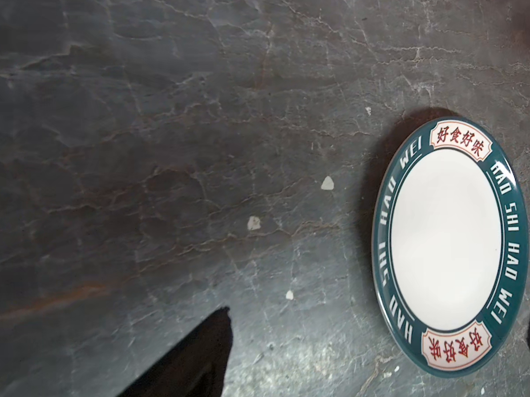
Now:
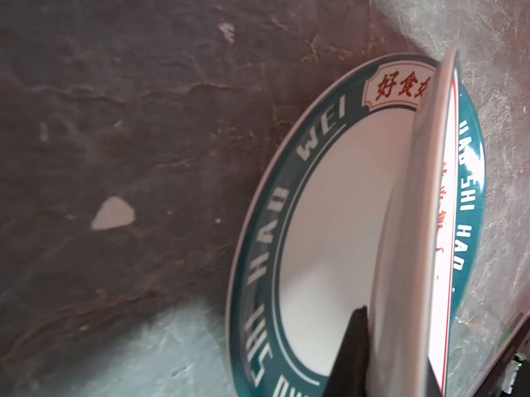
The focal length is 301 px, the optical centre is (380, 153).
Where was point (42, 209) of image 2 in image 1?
[308, 176]
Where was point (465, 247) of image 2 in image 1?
[516, 261]
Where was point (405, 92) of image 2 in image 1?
[454, 140]
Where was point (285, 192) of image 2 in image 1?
[394, 182]
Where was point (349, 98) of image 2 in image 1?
[423, 138]
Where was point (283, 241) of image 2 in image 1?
[393, 208]
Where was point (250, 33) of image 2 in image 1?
[377, 111]
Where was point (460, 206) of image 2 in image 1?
[506, 227]
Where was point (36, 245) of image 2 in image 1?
[305, 190]
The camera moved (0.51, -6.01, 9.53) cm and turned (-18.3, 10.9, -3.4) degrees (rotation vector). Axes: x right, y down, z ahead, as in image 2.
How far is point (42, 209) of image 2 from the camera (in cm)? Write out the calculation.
In image 1: (308, 176)
Lens distortion: small
Corrected for the turn = (308, 176) rotated by (18.3, -10.9, 3.4) degrees = (242, 70)
Shift in x = 242 - 42 = 200 px
Pixels from centre = 242 - 380 = -138 px
Depth = (focal length * move right - pixels from centre * move ahead) / shift = (301 * 0.51 - (-138) * 9.53) / 200 = (153.51 - (-1315.14)) / 200 = 1468.65 / 200 = 7.3 cm
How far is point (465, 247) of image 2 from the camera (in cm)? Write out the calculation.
In image 1: (516, 261)
Lens distortion: small, but non-square pixels can throw off triangulation
Estimated depth: about 21.6 cm
